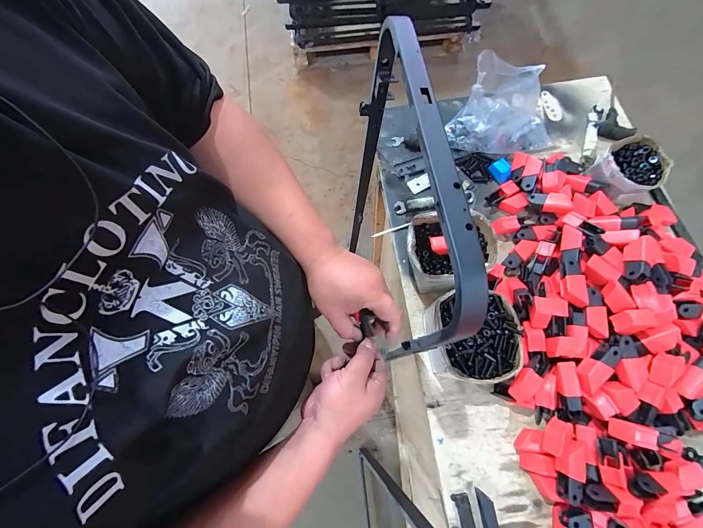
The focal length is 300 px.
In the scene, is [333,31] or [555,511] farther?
[333,31]

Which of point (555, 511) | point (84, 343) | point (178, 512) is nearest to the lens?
point (84, 343)

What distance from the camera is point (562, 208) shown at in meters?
0.635

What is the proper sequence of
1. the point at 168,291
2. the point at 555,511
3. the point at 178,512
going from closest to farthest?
the point at 168,291 → the point at 178,512 → the point at 555,511

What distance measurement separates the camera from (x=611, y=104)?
770 mm

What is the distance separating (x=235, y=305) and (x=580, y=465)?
59.3 centimetres

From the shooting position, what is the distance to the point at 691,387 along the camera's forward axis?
0.511 m

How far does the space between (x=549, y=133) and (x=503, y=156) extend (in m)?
0.150

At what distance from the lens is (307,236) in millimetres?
360

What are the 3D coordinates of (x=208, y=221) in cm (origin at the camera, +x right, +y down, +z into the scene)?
(-13.2, -4.0, 28.1)

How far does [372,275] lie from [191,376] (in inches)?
8.65

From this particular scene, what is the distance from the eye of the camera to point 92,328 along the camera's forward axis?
18.6 centimetres

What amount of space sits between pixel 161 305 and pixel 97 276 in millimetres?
49

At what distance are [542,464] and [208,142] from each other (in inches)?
27.05

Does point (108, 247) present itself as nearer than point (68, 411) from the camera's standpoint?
No

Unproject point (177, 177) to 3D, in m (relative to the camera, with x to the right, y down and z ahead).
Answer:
(-0.129, -0.064, 0.225)

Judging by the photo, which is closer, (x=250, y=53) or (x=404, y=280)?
(x=404, y=280)

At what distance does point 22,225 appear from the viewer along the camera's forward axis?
0.480 ft

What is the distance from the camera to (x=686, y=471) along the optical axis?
491mm

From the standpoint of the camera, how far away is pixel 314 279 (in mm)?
367

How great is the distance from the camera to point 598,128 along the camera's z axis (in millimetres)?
739

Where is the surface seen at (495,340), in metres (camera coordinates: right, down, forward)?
(0.249, 0.132, 0.526)

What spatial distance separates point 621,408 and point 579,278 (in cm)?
22.0
